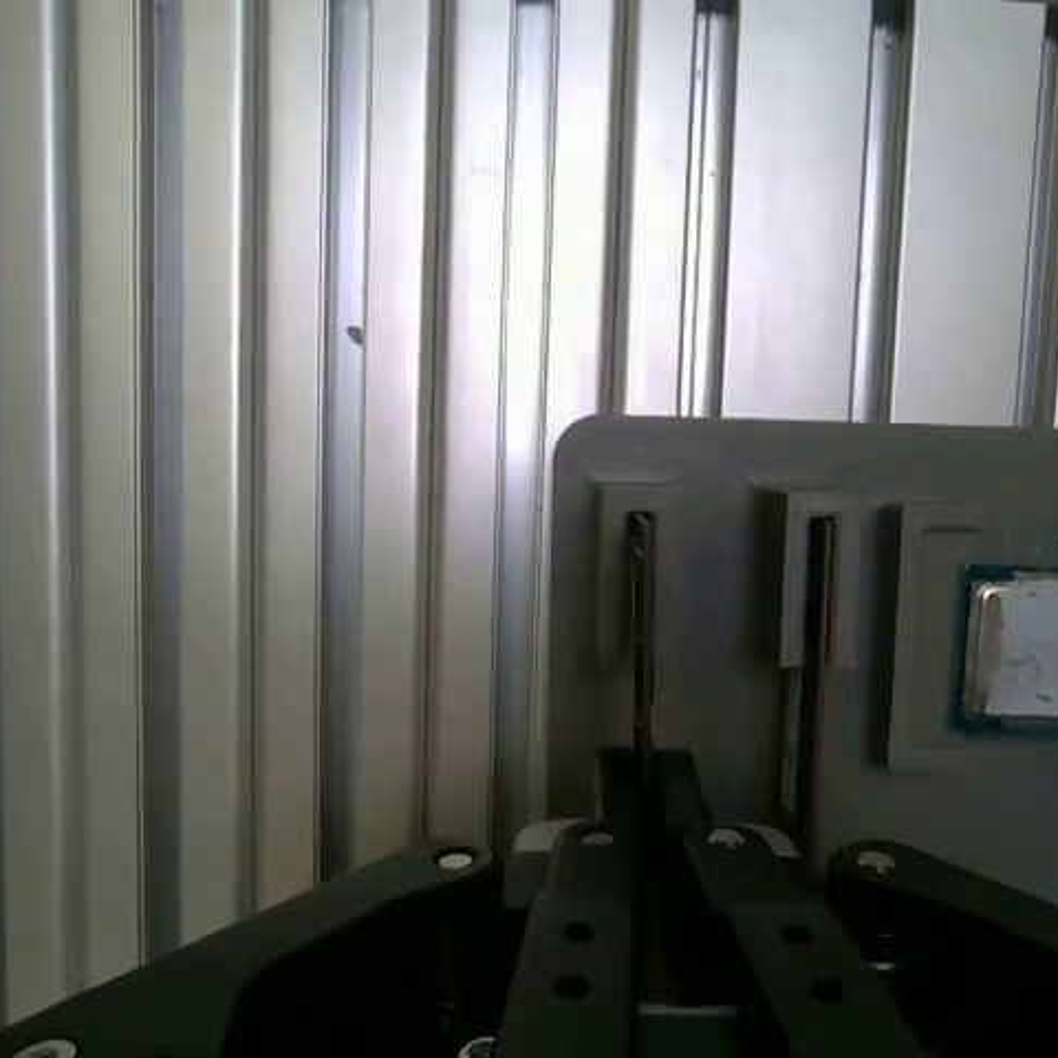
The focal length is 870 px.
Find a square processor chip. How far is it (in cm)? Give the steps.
Pixel: (1034, 660)
Opposite edges: (1033, 732), (1043, 569)
Size in the image = √((1043 − 1033)² + (732 − 569)²) = 163 px
Actual size ≈ 3.6 cm
Depth = focal length × actual size / size in the image = 870 × 3.6 / 163 = 19.2 cm
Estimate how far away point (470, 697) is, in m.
0.199
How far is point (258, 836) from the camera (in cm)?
19.9
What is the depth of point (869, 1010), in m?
0.074
